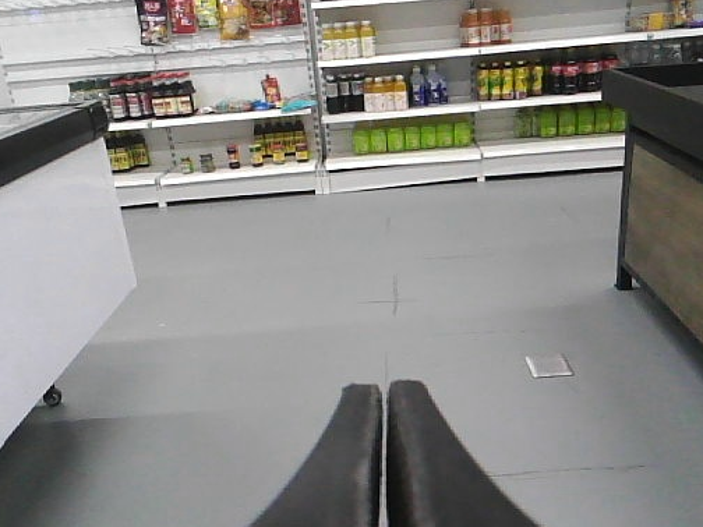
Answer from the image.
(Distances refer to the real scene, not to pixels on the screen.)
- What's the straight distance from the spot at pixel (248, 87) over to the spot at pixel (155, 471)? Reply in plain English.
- Measured in 3D, the distance from the spot at pixel (248, 87) to the spot at pixel (155, 471) is 291 cm.
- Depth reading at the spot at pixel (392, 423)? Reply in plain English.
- From the look of it, the spot at pixel (392, 423) is 10 cm from the camera.
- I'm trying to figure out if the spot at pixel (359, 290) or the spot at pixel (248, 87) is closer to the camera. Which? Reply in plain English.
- Weighing the spot at pixel (359, 290) against the spot at pixel (248, 87) for camera distance, the nearer is the spot at pixel (359, 290).
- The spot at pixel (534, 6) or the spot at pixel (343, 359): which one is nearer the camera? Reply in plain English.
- Depth-wise, of the spot at pixel (534, 6) and the spot at pixel (343, 359), the nearer is the spot at pixel (343, 359).
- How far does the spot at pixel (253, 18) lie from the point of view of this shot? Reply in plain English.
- From the look of it, the spot at pixel (253, 18) is 399 cm from the camera.
